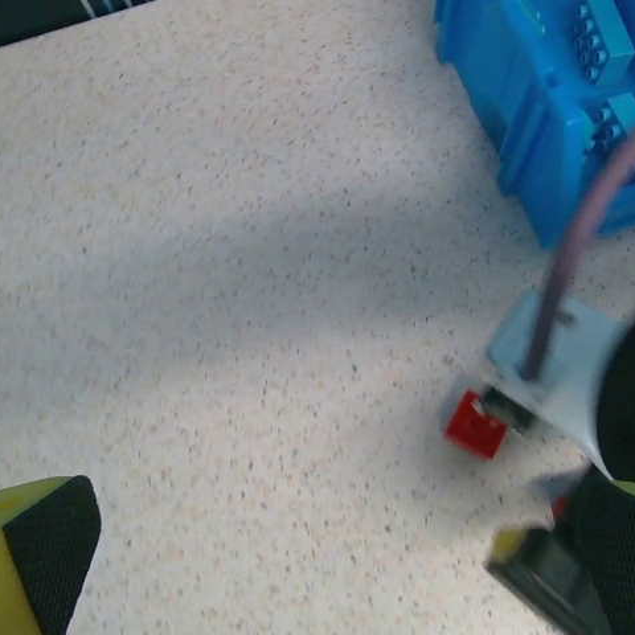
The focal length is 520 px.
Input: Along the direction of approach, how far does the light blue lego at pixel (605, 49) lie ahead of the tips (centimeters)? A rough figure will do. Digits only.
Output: 38
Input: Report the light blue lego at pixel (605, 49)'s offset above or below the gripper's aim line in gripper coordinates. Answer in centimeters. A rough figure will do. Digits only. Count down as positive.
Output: -8
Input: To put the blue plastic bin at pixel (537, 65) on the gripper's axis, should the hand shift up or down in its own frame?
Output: up
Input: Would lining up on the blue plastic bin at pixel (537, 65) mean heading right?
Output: yes
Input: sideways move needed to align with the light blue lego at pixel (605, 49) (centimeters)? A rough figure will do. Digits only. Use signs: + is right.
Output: 20
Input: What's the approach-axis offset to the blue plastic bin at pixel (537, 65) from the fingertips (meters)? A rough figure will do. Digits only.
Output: 0.26
